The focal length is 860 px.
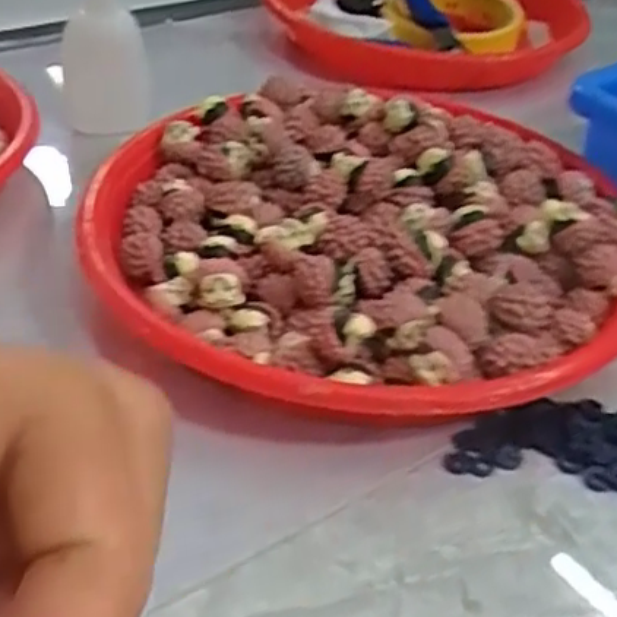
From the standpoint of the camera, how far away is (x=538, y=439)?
0.297 m

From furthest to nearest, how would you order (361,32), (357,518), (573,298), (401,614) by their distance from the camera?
(361,32), (573,298), (357,518), (401,614)

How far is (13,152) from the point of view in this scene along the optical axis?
1.299 feet

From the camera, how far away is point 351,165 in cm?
37.0

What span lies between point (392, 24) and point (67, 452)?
20.05 inches

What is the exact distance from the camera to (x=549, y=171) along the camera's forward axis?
0.372 m

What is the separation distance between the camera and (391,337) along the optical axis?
300 millimetres

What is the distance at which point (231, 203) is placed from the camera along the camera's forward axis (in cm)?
36.8

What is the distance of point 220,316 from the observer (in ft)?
1.039

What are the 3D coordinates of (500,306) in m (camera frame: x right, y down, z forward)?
(0.069, -0.001, 0.305)

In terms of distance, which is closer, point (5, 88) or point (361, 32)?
point (5, 88)

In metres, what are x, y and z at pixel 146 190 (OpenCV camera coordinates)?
(-0.071, -0.051, 0.376)

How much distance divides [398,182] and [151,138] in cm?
12.1

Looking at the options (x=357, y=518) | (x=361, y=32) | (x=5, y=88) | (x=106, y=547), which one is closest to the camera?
(x=106, y=547)

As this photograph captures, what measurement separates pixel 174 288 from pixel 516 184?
0.500 feet

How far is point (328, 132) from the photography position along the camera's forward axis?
0.409m

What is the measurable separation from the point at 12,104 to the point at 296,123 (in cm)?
14.6

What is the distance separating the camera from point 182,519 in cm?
26.8

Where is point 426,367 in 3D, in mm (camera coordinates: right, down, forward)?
(39, 20, 284)

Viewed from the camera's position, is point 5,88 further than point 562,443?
Yes

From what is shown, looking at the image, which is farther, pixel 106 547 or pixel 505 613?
pixel 505 613

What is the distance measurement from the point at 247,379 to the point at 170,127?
0.170m

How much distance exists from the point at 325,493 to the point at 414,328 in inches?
2.60
